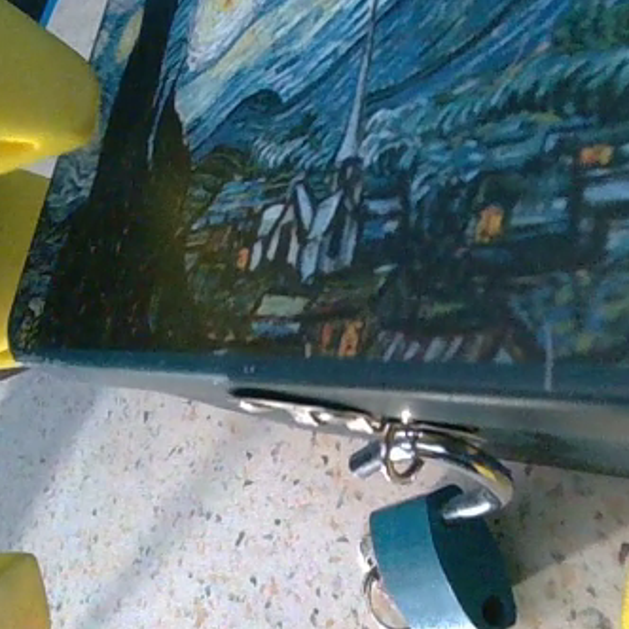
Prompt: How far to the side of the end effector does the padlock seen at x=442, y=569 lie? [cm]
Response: 1.8 right

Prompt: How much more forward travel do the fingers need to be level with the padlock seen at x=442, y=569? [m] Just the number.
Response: 0.021

